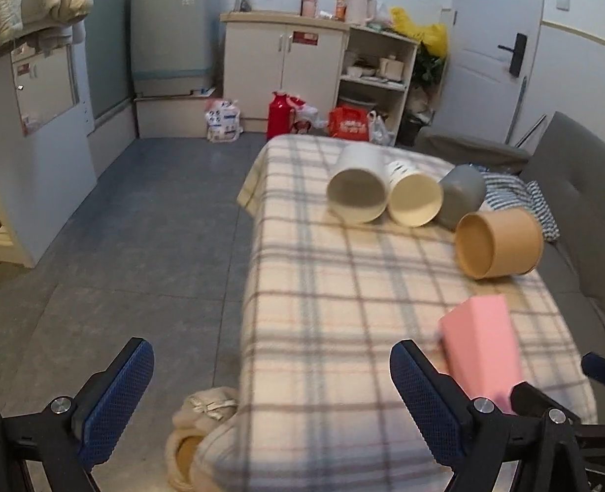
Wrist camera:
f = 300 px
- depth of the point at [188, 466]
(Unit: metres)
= 0.416
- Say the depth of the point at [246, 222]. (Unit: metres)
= 1.171
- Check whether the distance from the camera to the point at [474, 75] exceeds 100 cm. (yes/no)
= yes
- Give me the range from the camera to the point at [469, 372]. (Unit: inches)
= 7.3
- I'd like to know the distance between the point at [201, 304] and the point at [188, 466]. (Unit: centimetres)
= 49.7
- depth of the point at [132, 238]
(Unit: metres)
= 1.005
